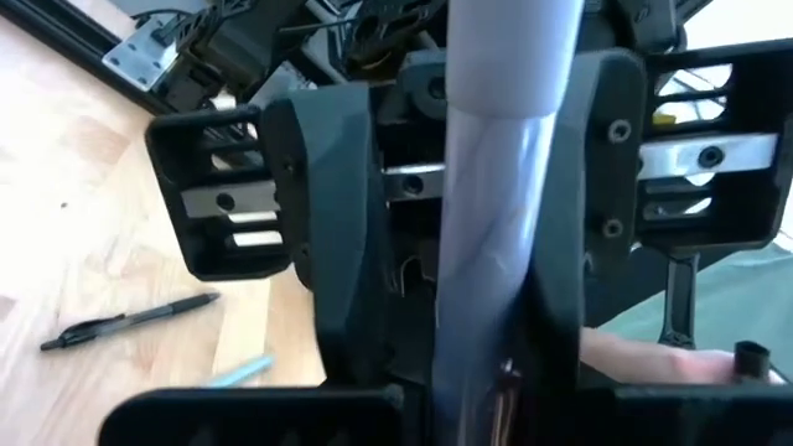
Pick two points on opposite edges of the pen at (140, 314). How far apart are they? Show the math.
True size ≈ 13.6 cm
Endpoints: (41, 345), (216, 292)
Size in pixels = √((216 - 41)² + (345 - 292)²) = 183 px
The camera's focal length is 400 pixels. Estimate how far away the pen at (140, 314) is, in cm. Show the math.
Distance from the camera = focal length · true size / size in pixels = 400 · 13.6 / 183 = 29.7 cm
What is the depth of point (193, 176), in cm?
13.3
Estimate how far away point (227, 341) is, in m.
0.36
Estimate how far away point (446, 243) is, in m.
0.06
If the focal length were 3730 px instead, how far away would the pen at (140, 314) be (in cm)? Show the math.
Distance from the camera = focal length · true size / size in pixels = 3730 · 13.6 / 183 = 277.2 cm
